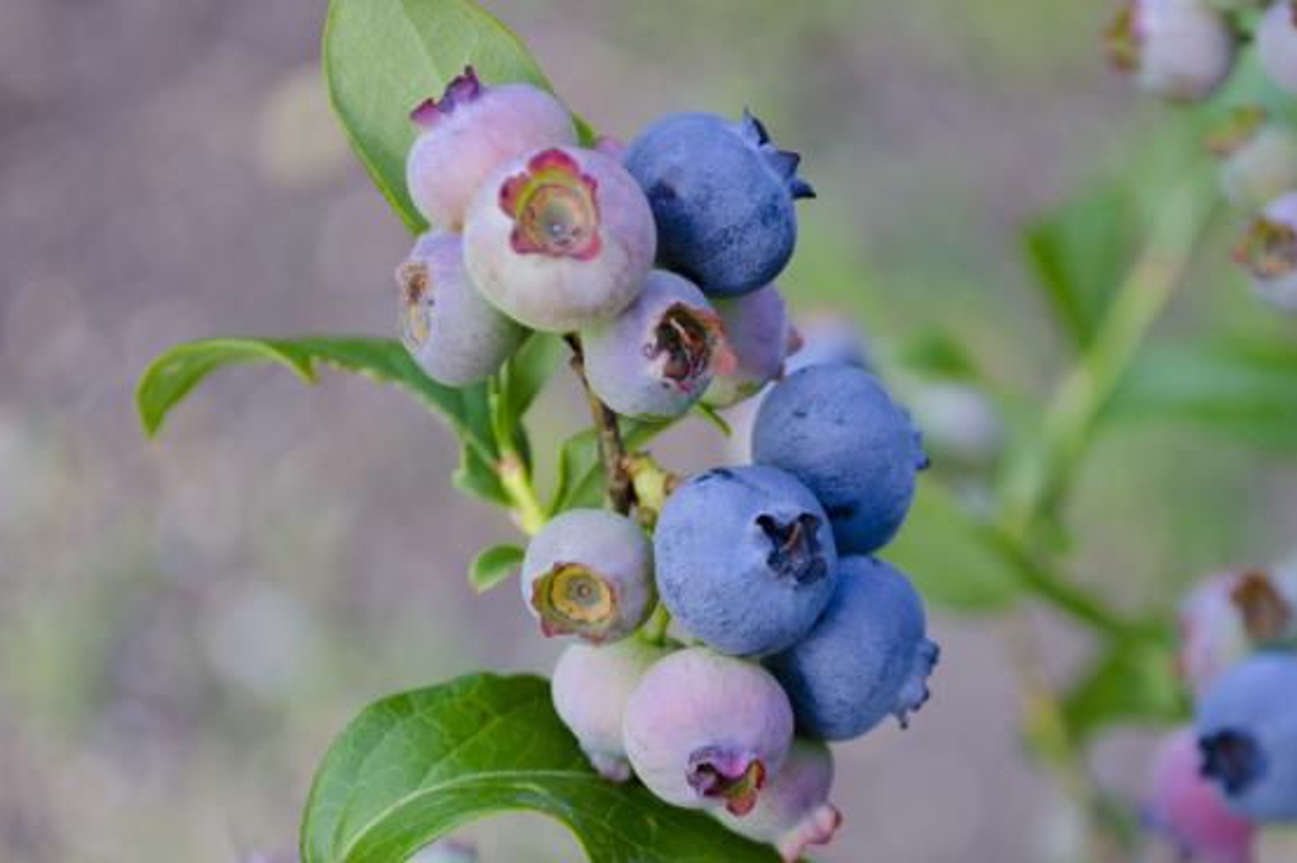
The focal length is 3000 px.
### Along the viewing direction, how far away is the blueberry cluster seen at [721, 533]? Roughly is fine.
8 inches

### How far does the camera sit from the green leaf seen at [404, 62]? Roughly is fine.
9 inches

### What is the length of the blueberry cluster seen at [721, 533] at its widest or tallest, whichever is longer? Roughly is fine.
2 inches

### Tell me the distance from the viewpoint to the blueberry seen at [859, 655]. Roughly is fine.
9 inches

